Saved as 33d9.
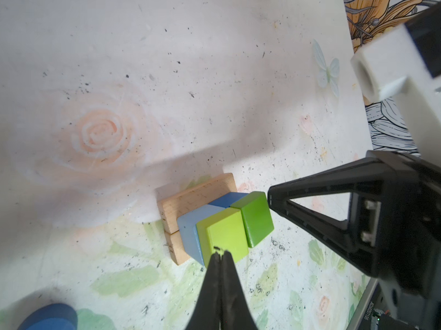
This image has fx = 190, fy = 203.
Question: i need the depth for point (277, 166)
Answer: Around 25.1 cm

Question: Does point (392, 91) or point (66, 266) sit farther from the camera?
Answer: Point (66, 266)

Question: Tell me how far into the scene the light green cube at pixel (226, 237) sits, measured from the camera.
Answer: Around 12.4 cm

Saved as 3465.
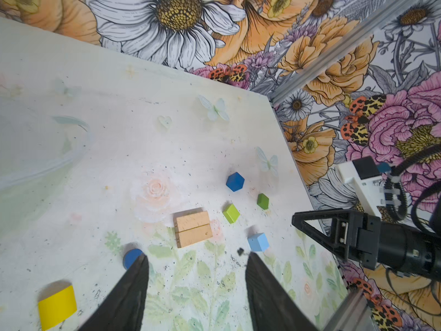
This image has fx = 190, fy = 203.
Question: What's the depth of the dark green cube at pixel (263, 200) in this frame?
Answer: Around 52.3 cm

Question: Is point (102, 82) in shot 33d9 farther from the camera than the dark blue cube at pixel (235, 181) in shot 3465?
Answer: Nope

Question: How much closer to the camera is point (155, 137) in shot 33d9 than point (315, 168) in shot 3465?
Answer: 62.6 cm

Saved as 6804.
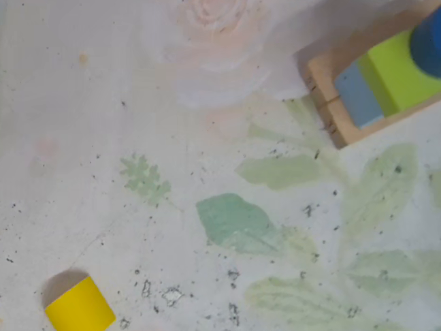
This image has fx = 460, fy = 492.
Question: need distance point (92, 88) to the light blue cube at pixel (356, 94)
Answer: Around 14.7 cm

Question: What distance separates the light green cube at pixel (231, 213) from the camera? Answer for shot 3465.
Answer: Around 43.4 cm

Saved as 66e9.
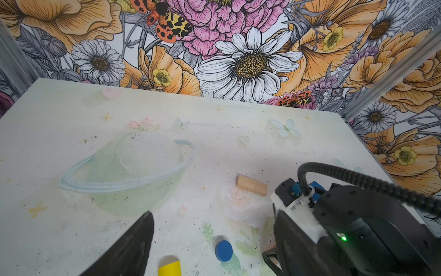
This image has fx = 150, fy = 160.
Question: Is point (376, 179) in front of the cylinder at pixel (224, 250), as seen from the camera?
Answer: Yep

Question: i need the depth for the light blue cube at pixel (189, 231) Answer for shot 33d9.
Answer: Around 13.5 cm

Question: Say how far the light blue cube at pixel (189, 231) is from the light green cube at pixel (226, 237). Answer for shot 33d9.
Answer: Around 2.8 cm

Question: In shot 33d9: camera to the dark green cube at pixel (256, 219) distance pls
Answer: Around 14.1 cm

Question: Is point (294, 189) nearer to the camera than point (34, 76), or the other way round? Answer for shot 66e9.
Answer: Point (294, 189)

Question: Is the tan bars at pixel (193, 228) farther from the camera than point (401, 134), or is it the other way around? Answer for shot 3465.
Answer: Point (401, 134)

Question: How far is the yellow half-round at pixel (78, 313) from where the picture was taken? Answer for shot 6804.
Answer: Around 25.4 cm

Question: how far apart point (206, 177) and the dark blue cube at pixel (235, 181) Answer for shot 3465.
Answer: Around 7.1 cm

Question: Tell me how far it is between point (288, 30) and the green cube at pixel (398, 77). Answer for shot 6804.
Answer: Around 8.2 cm

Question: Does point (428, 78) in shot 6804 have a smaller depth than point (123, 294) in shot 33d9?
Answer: Nope

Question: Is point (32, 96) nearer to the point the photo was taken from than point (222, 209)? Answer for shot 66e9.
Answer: Nope

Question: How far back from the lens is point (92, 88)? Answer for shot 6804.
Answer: Around 28.8 cm

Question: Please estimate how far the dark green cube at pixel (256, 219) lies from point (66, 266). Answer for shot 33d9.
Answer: Around 13.0 cm

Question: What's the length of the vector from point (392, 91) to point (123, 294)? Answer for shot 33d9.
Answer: Around 21.4 cm

